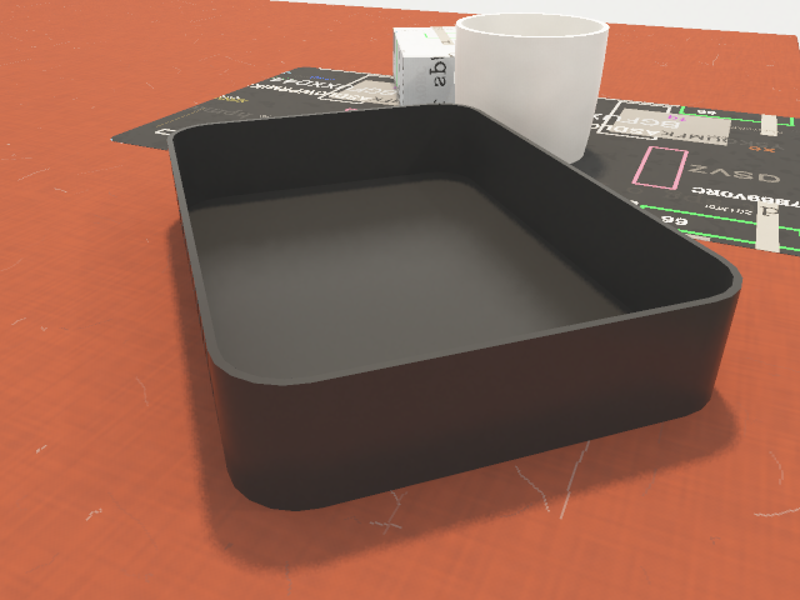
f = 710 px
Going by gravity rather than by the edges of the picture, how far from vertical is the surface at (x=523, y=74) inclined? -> 1°
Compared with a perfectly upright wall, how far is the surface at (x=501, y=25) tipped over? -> 0°
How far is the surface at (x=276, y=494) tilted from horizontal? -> 90°
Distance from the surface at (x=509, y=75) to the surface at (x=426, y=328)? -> 16.9 centimeters
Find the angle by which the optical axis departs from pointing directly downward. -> 60°
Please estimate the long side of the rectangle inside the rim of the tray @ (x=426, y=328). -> 19.7 centimeters
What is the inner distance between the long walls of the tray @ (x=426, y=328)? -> 13.7 centimeters
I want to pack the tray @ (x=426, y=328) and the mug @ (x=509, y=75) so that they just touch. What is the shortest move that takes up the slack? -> 2.1 centimeters
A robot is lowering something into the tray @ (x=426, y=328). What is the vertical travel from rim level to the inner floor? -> 3.4 centimeters
